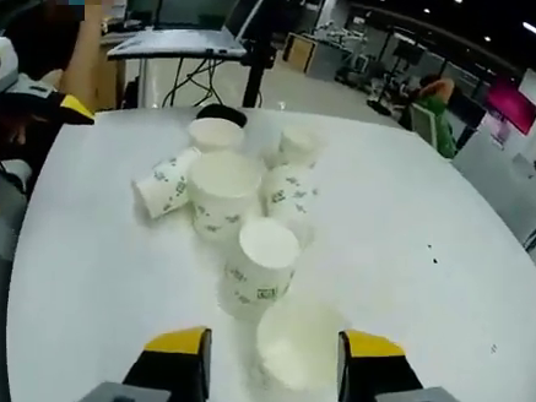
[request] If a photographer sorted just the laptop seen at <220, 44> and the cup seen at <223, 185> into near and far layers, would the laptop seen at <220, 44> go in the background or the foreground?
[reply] the background
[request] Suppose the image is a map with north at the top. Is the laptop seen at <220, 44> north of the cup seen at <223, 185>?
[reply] yes
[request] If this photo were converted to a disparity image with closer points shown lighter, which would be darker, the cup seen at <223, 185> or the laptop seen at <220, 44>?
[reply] the laptop
